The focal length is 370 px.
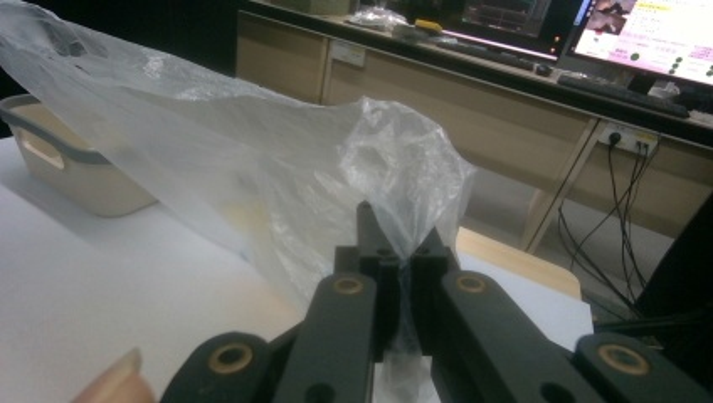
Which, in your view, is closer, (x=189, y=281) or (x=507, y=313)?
(x=507, y=313)

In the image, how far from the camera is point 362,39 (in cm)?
127.5

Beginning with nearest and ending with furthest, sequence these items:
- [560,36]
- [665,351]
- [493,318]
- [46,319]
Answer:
1. [493,318]
2. [46,319]
3. [665,351]
4. [560,36]

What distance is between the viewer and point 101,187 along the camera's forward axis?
1.301 feet

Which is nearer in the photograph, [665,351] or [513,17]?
[665,351]

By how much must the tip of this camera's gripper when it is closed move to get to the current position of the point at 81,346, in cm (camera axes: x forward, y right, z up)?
(17.7, -22.8, -10.9)

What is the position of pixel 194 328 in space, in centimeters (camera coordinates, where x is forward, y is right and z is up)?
(32.2, -14.3, -11.2)

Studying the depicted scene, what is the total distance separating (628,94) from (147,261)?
64.84 inches

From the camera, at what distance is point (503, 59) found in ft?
5.333

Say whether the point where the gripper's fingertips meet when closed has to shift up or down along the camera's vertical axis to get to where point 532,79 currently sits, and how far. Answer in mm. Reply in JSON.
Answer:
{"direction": "up", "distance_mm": 357}

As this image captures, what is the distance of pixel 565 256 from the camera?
69.76 inches

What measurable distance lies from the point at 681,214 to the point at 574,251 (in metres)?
0.531

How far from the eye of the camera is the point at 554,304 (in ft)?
1.430

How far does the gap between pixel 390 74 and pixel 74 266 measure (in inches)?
60.51

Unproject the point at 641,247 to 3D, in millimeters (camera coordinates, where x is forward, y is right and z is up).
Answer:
(1524, 1199, -191)

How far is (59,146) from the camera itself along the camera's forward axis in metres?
0.378

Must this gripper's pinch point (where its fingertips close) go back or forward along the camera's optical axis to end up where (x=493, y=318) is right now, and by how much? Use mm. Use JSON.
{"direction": "back", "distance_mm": 51}

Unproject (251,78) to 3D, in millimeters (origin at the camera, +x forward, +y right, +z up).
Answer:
(2030, -583, 692)

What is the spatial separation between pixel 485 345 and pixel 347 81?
1.845m

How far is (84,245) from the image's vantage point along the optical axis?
0.379 m

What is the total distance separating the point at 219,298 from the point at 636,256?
179.8cm

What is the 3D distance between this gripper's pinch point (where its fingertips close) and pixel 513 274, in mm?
418

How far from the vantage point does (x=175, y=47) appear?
1336mm

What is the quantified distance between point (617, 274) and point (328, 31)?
5.483 ft

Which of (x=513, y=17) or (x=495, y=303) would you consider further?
(x=513, y=17)

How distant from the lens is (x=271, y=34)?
1848 millimetres

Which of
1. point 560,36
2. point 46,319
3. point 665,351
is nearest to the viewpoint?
point 46,319
